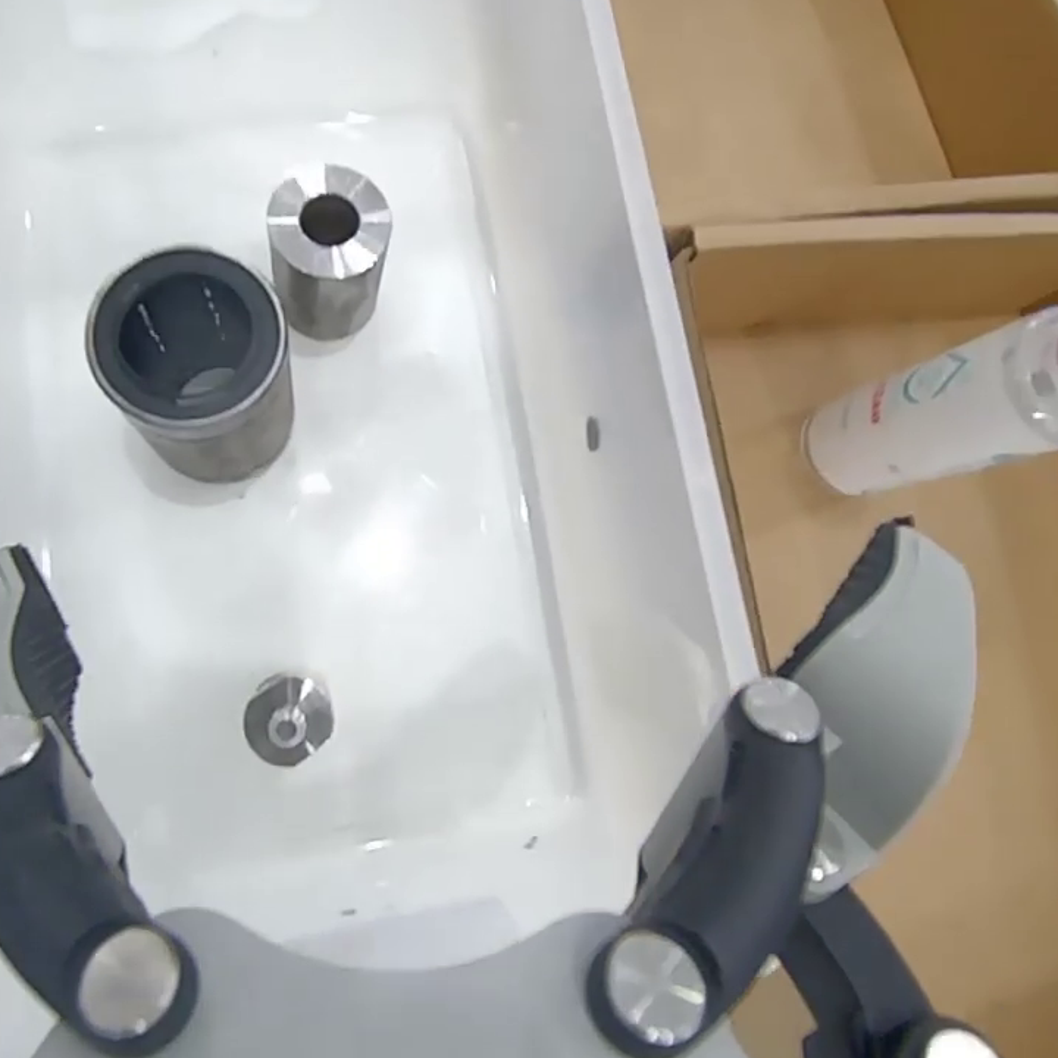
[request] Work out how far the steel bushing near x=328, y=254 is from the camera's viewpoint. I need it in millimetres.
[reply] Roughly 211mm.
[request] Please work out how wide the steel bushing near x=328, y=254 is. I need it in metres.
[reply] Roughly 0.035m.
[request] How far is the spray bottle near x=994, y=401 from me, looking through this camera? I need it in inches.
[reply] Roughly 7.7in.
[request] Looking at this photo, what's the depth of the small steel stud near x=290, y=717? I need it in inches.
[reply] Roughly 7.7in.
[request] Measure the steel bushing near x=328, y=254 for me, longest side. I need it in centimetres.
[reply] Roughly 5.5cm.
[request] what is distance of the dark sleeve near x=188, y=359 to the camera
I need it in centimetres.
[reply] Roughly 22.2cm.
